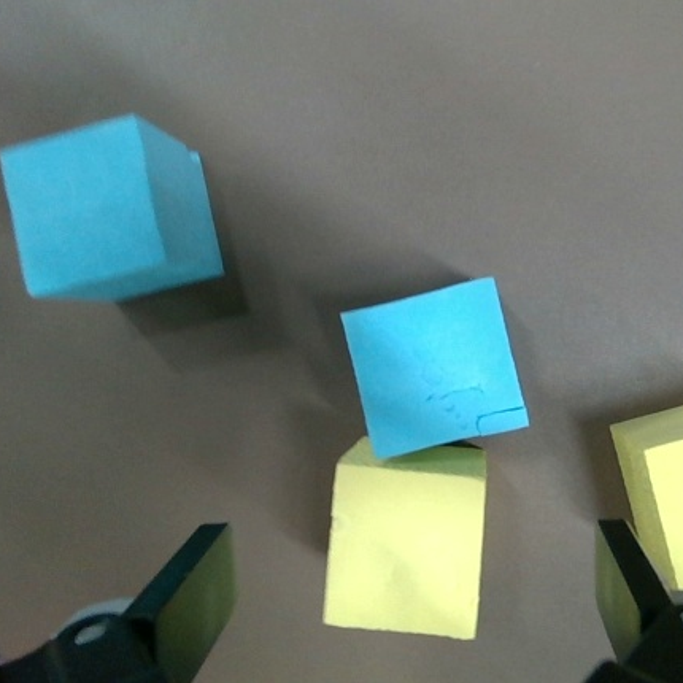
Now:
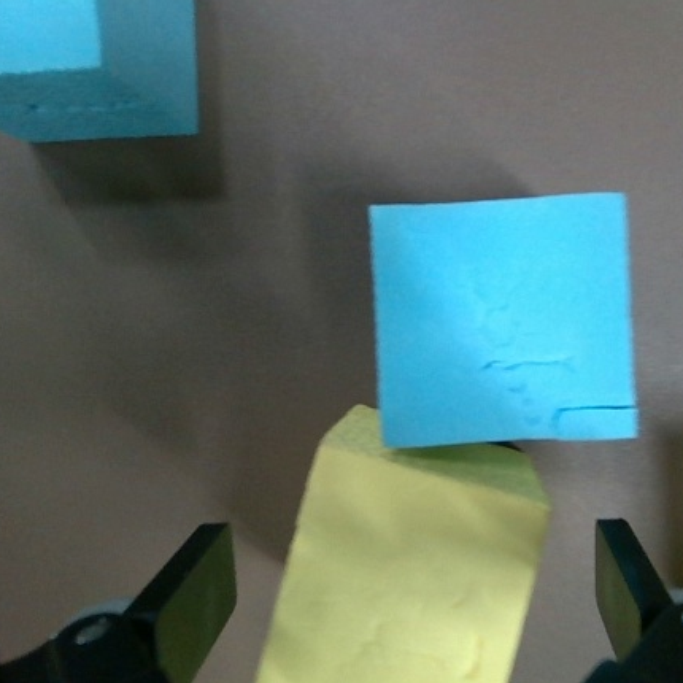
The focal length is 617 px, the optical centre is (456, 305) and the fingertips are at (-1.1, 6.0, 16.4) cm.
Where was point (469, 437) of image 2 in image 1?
[426, 444]
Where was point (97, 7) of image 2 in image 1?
[158, 228]
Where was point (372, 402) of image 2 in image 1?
[366, 432]
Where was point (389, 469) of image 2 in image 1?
[382, 472]
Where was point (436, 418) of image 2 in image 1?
[403, 436]
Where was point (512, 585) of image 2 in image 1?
[472, 535]
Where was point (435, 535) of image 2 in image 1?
[419, 511]
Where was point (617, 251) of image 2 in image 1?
[497, 313]
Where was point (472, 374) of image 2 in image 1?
[421, 404]
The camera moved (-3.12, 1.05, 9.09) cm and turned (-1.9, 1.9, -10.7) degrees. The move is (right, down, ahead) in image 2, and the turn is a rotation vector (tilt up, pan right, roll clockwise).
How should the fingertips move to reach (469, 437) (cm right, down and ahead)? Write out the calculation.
In image 1: (426, 444)
Lens distortion: small
Corrected for the turn = (426, 444) rotated by (1.9, -1.9, 10.7) degrees = (383, 413)
Disparity in x = 383 - 469 = -86 px
Pixels from centre = 383 - 456 = -73 px
Depth = (focal length * move right - pixels from centre * move ahead) / disparity = (617 * (-3.12) - (-73) * 9.09) / (-86) = (-1925.04 - (-663.57)) / (-86) = -1261.47 / (-86) = 14.7 cm
Right of the camera = (x - centre x) * depth / focal length = (469 - 456) * 14.7 / 617 = 0.3 cm
Down from the camera = (y - centre y) * depth / focal length = (437 - 305) * 14.7 / 617 = 3.1 cm
Offset = (right, down, depth) - fingertips = (0.3, 3.1, 14.7) - (-1.1, 6.0, 16.4) = (1.4, -2.9, -1.7) cm
Would the fingertips close on that exact spot? no
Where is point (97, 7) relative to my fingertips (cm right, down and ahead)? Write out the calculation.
In image 1: (158, 228)
Lens distortion: small
Corrected for the turn = (158, 228) rotated by (1.9, -1.9, 10.7) degrees = (152, 149)
Disparity in y = 149 - 7 = 142 px
Pixels from centre = 149 - 305 = -156 px
Depth = (focal length * move down - pixels from centre * move ahead) / disparity = (617 * 1.05 - (-156) * 9.09) / 142 = (647.85 - (-1418.04)) / 142 = 2065.89 / 142 = 14.5 cm
Right of the camera ≈ -8.5 cm
Down from the camera ≈ -7.2 cm
Offset = (right, down, depth) - fingertips = (-8.5, -7.2, 14.5) - (-1.1, 6.0, 16.4) = (-7.4, -13.2, -1.9) cm
Would the fingertips close on that exact spot? no
